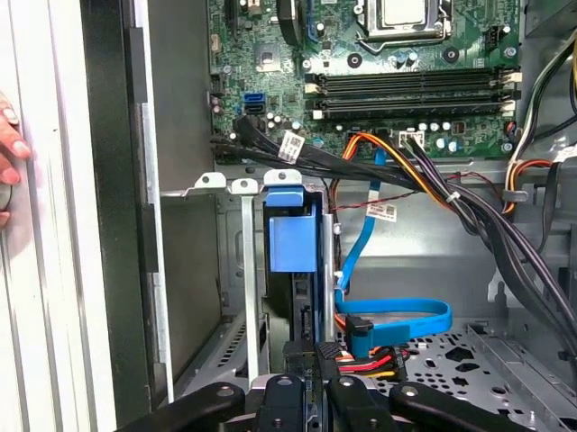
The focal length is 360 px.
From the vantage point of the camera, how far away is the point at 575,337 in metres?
0.183

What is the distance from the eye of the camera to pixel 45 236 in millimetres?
357

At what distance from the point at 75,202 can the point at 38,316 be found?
130mm

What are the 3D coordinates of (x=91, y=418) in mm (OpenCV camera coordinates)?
(-205, 208, 371)

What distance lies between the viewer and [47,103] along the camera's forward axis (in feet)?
1.121

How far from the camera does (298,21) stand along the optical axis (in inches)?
9.75

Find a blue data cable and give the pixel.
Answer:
[415, 328]

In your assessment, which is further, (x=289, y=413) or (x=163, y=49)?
(x=163, y=49)

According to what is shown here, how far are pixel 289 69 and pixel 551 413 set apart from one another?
0.938 ft

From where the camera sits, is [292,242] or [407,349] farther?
[407,349]

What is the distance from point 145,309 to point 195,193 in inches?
2.36

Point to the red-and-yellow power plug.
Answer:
(364,362)

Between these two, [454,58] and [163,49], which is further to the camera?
[454,58]

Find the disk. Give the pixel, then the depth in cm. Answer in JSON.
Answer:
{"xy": [292, 238], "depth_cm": 16.7}

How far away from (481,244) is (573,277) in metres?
0.069

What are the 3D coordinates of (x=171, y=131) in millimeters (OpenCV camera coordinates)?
(-73, -56, 224)

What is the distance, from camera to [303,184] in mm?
164

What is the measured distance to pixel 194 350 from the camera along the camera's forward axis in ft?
0.818

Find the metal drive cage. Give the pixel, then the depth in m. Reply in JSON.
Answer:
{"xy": [210, 185], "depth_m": 0.167}

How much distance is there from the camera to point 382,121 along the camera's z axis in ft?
0.933

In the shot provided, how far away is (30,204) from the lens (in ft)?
1.166
